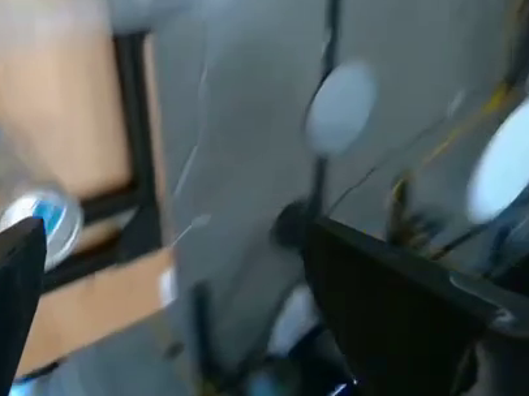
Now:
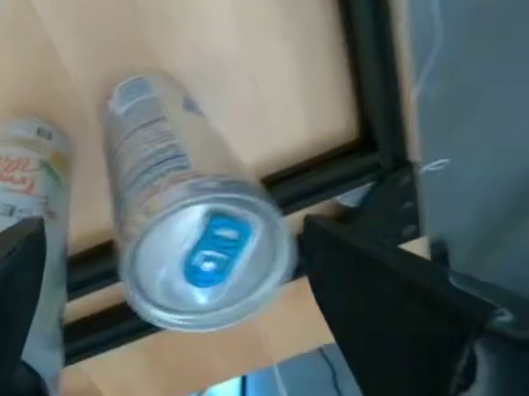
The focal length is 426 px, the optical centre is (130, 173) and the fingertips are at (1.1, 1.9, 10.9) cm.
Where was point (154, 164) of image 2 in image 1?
[8, 176]
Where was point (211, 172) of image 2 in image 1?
[45, 181]
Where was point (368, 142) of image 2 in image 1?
[134, 185]
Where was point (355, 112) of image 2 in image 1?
[129, 166]
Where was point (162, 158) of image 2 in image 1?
[13, 172]
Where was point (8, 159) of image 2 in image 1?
out of view
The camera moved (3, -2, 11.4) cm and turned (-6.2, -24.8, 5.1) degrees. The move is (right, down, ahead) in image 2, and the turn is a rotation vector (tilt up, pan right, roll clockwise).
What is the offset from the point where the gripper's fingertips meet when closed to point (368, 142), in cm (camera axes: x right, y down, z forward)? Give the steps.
Match in image 1: (134, 185)
Lens distortion: small, but there's too little parallax to triangulate reliably
Depth ≈ 26.2 cm
Right of the camera ≈ 14.8 cm
Down from the camera ≈ -1.9 cm
From the fingertips = (right, down, depth) - fingertips = (14.8, -1.9, 26.2) - (1.1, 1.9, 10.9) = (13.7, -3.8, 15.3) cm
Would closing now pinch that exact spot? no
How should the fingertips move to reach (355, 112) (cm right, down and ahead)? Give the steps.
Match in image 1: (129, 166)
Lens distortion: small, but there's too little parallax to triangulate reliably
Depth ≈ 26.5 cm
Right of the camera = (x - centre x) * depth / focal length = (355 - 130) * 26.5 / 426 = 14.0 cm
Down from the camera = (y - centre y) * depth / focal length = (112 - 173) * 26.5 / 426 = -3.8 cm
From the fingertips = (right, down, depth) - fingertips = (14.0, -3.8, 26.5) - (1.1, 1.9, 10.9) = (12.9, -5.7, 15.6) cm
Would closing now pinch that exact spot? no
